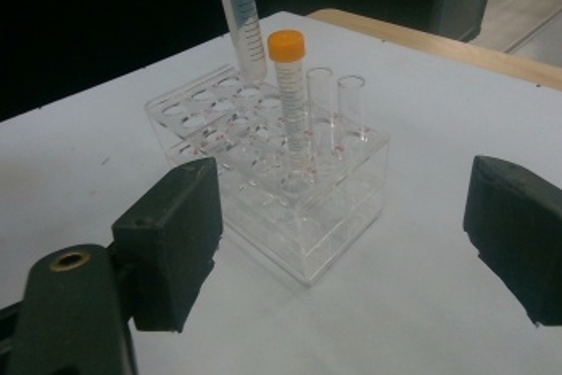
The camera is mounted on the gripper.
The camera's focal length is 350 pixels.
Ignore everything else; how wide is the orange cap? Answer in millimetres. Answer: approximately 19 mm
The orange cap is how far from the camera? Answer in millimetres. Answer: approximately 194 mm
